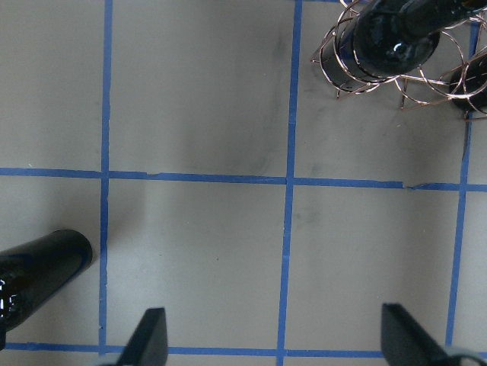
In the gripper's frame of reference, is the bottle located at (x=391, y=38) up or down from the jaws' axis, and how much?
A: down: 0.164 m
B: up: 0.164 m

B: up: 0.164 m

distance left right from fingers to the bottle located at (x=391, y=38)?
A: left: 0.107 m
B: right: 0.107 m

B: right: 0.107 m

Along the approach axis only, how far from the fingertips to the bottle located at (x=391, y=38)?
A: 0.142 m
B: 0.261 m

A: 0.142 m

